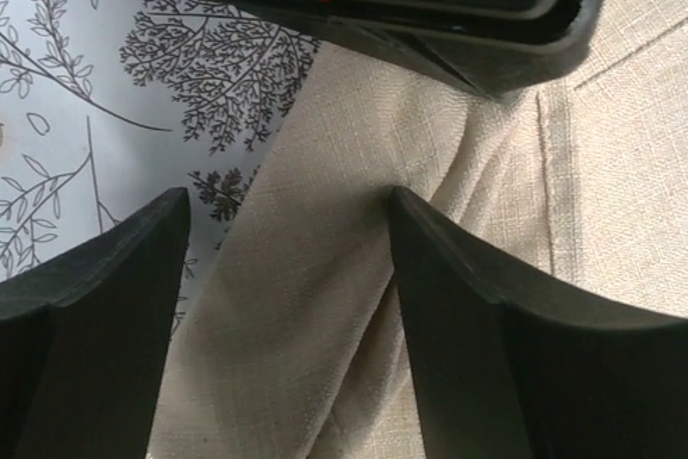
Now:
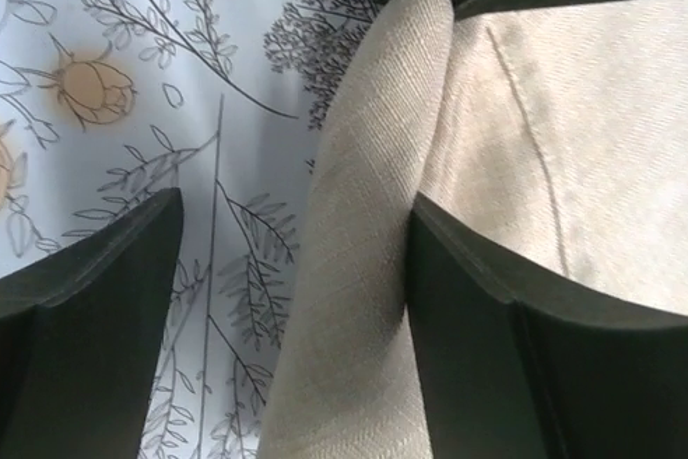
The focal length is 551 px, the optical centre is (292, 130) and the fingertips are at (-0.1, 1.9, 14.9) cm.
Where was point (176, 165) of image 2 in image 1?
[56, 191]
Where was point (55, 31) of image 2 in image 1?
out of view
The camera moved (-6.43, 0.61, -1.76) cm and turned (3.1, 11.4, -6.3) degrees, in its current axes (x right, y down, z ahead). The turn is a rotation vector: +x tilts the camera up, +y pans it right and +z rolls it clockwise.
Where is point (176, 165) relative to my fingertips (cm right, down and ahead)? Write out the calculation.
Same point in image 1: (56, 191)
Lens distortion: small
Without the rotation = (56, 191) rotated by (-3.1, -11.4, 6.3) degrees = (-98, 194)
Disparity in x = -98 - 176 = -274 px
Pixels from centre = -98 - 292 = -390 px
Depth = (focal length * move right - pixels from centre * move ahead) / disparity = (551 * (-6.43) - (-390) * (-1.76)) / (-274) = (-3542.93 - 686.4) / (-274) = -4229.33 / (-274) = 15.4 cm
Right of the camera = (x - centre x) * depth / focal length = (176 - 292) * 15.4 / 551 = -3.2 cm
Down from the camera = (y - centre y) * depth / focal length = (165 - 130) * 15.4 / 551 = 1.0 cm
Offset = (right, down, depth) - fingertips = (-3.2, 1.0, 15.4) - (-0.1, 1.9, 14.9) = (-3.1, -0.9, 0.5) cm
If I closed now, would that point be between the fingertips? maybe
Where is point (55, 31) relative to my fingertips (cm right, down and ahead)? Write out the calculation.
Same point in image 1: out of view, so can't triangulate
Depth ~ 14.1 cm
Right of the camera = (x - centre x) * depth / focal length = (55 - 292) * 14.1 / 551 = -6.1 cm
Down from the camera = (y - centre y) * depth / focal length = (31 - 130) * 14.1 / 551 = -2.5 cm
Offset = (right, down, depth) - fingertips = (-6.1, -2.5, 14.1) - (-0.1, 1.9, 14.9) = (-6.0, -4.4, -0.8) cm
If I closed now, would that point be between the fingertips? no
